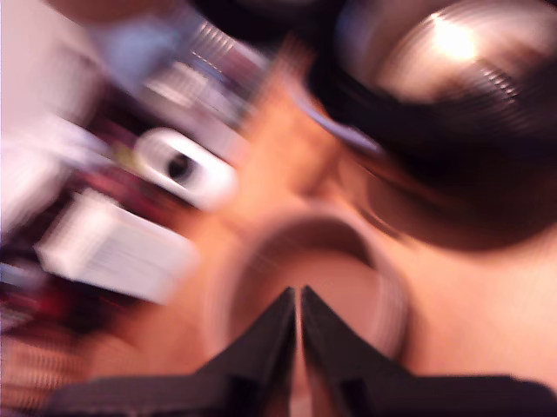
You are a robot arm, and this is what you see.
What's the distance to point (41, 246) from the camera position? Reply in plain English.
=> Relative to the camera, point (41, 246) sits at a depth of 16.1 inches.
